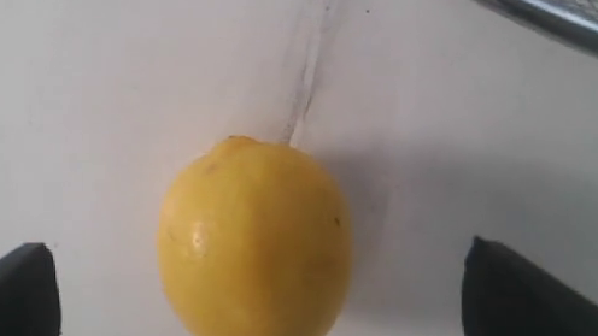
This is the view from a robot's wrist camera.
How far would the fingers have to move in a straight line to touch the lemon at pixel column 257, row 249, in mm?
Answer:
29 millimetres.
